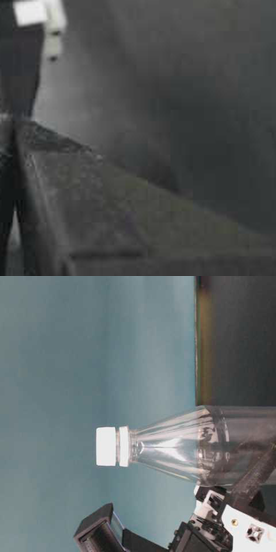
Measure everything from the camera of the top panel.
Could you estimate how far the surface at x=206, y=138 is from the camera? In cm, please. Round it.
53 cm

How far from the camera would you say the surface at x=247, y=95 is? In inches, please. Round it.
21 in

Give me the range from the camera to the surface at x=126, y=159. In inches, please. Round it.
21 in

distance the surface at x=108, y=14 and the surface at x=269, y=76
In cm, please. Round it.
12 cm

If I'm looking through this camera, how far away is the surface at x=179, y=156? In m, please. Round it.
0.52 m

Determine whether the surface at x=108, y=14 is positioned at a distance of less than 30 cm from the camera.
no

